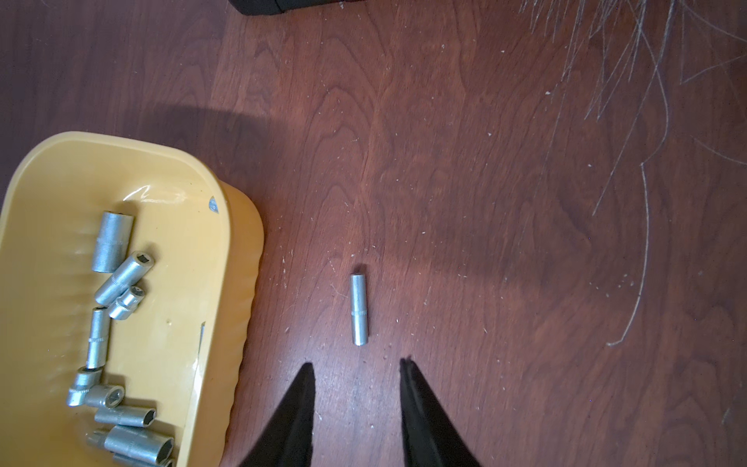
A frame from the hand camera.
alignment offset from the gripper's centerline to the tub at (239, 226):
8cm to the left, 2cm up
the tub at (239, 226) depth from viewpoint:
16cm
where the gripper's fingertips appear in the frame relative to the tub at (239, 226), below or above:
below
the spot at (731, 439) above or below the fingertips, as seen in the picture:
below
